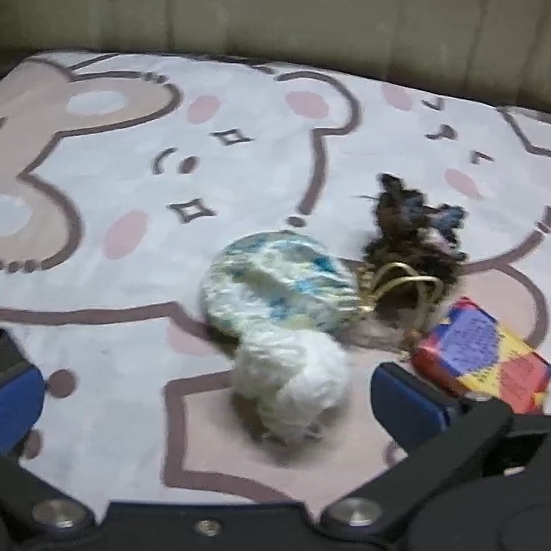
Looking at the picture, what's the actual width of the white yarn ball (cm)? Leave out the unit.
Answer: 6
